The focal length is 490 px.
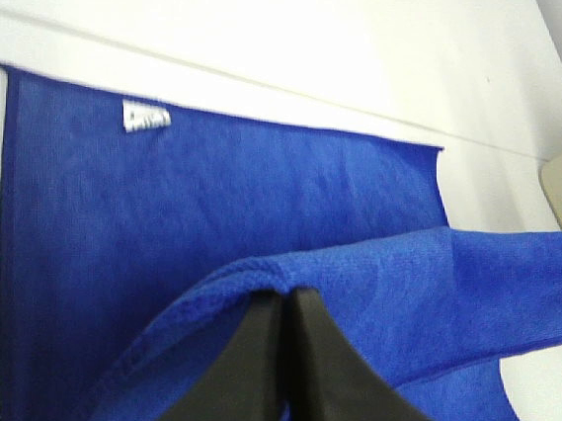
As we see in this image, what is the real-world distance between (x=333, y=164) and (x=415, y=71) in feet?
0.616

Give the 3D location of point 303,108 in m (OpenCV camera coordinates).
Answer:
(0.017, -0.078, 0.368)

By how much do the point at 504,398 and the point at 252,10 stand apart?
0.348 m

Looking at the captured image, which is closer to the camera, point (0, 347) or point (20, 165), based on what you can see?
point (0, 347)

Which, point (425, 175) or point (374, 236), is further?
point (425, 175)

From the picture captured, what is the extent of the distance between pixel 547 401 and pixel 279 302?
1.318 feet

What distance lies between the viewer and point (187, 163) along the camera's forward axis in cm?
28.6

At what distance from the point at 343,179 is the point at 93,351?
0.208 m

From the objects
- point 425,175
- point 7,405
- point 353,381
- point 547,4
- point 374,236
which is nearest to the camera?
point 353,381

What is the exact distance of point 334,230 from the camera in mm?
336

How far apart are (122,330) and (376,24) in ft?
1.232

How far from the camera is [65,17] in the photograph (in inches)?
10.90

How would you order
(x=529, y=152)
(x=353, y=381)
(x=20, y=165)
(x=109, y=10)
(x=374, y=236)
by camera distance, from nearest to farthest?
(x=353, y=381), (x=20, y=165), (x=109, y=10), (x=374, y=236), (x=529, y=152)

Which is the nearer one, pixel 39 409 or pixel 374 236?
pixel 39 409

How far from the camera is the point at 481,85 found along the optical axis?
0.559 metres

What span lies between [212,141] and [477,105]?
0.357 metres

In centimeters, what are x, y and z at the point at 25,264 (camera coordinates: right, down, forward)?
(-11.4, 2.4, 22.0)

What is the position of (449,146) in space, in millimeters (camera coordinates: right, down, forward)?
(164, -62, 472)

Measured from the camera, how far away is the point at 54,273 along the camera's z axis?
0.739ft

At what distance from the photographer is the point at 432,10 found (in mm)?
554

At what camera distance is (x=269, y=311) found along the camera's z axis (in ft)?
0.335

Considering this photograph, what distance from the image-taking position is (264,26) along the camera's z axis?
1.227 feet

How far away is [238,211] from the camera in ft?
0.967
